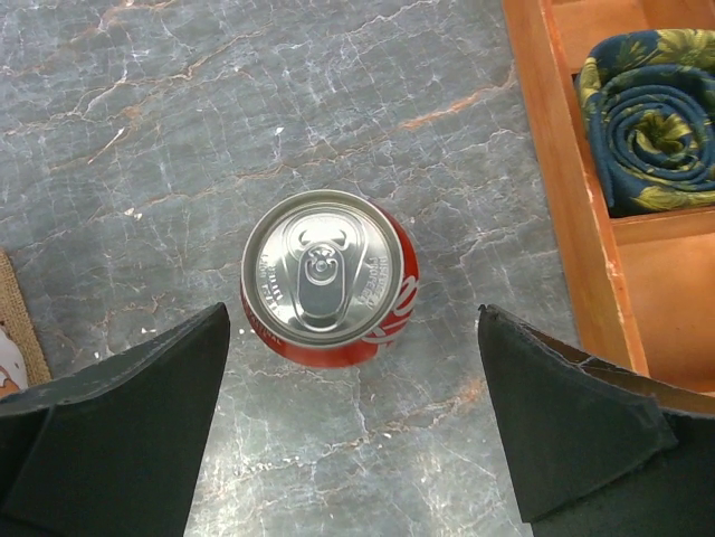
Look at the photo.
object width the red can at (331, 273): 6 cm
